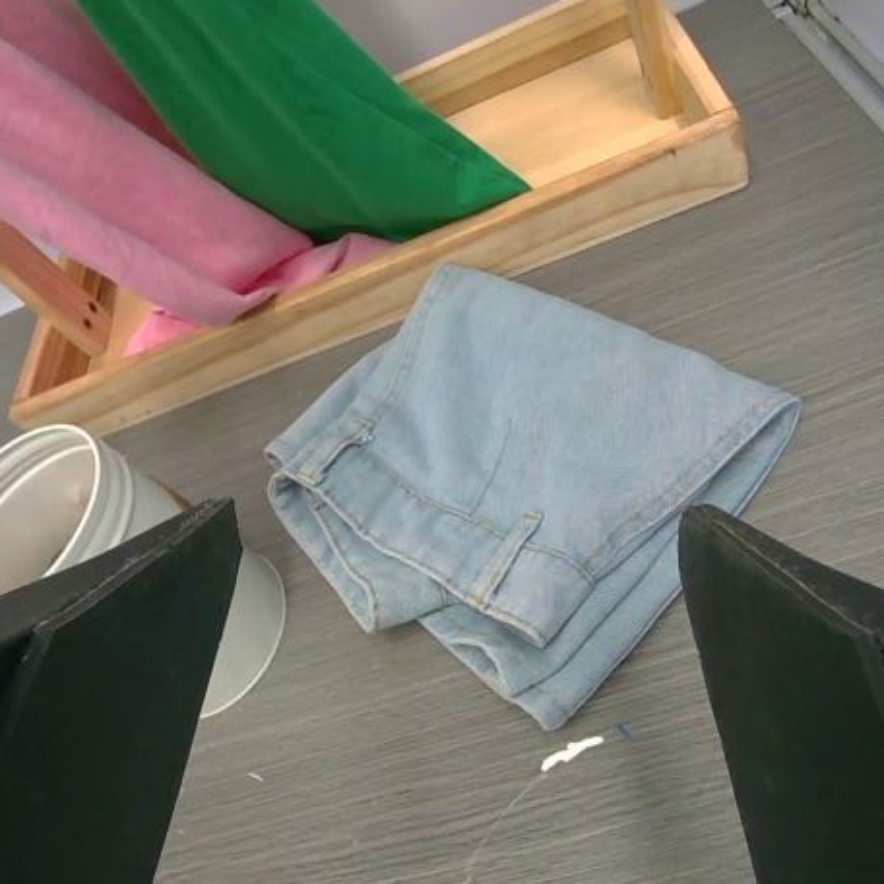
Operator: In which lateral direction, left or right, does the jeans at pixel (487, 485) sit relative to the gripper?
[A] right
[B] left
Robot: A
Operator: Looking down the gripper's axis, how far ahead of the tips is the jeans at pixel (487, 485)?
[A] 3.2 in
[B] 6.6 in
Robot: B
